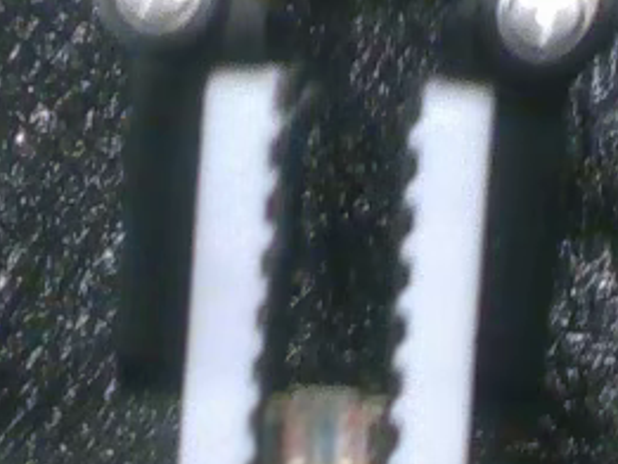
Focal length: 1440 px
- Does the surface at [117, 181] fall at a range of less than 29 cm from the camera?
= no
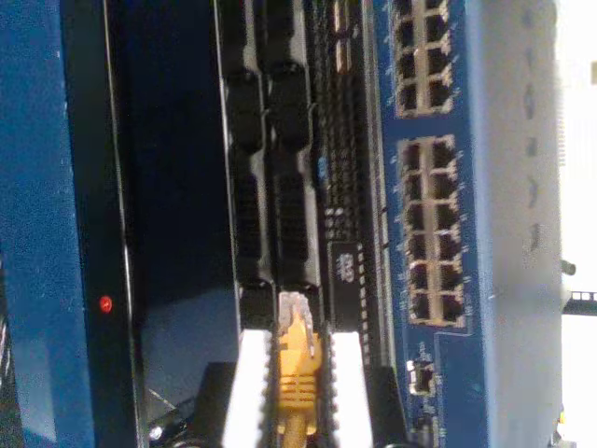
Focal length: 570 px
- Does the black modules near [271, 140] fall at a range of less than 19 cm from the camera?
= no
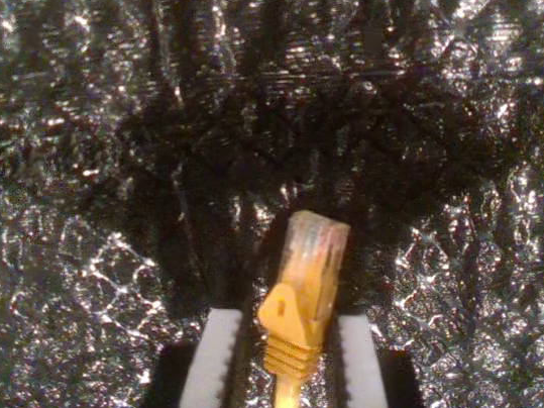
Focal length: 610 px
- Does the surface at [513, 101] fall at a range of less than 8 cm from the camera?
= no
